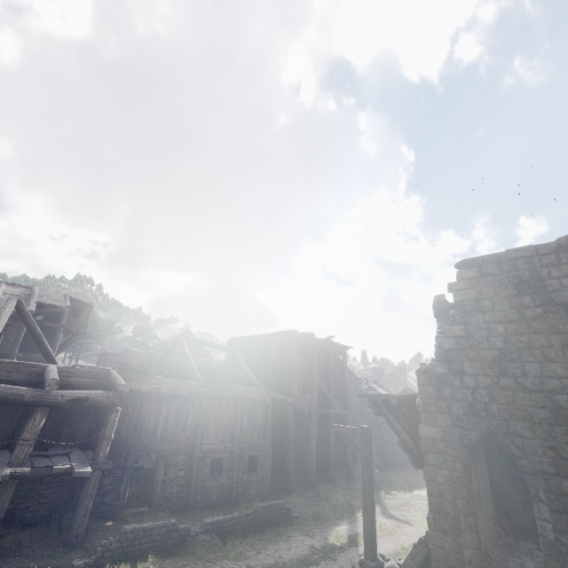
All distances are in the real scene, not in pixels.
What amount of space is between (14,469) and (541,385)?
15.8m

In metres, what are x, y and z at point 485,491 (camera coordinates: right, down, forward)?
(6.50, 6.67, 9.14)

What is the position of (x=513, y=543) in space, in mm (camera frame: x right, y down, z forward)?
(8514, 9633, 10539)

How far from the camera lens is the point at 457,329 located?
9.95m

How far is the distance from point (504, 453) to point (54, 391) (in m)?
18.1

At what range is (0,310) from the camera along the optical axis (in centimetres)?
1355

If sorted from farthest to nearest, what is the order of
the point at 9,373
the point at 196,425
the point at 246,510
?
1. the point at 196,425
2. the point at 246,510
3. the point at 9,373

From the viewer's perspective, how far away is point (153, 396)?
46.0 ft

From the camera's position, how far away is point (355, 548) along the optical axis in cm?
1154

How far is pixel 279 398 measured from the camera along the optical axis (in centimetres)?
1902

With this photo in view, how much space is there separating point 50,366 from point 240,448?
10.5m

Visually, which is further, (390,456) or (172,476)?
(390,456)

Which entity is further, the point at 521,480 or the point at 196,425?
the point at 196,425

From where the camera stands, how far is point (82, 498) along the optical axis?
9.70 meters

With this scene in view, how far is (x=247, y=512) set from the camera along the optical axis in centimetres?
1241

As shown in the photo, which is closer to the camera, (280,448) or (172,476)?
(172,476)

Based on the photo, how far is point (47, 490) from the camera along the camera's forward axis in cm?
1073

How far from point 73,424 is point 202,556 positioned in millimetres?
7119

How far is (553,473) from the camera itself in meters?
7.55

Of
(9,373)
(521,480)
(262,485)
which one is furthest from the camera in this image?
(262,485)

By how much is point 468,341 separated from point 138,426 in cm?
1428

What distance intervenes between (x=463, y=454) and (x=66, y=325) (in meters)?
29.2

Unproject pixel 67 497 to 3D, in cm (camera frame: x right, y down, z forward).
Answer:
(-840, 827, 1100)
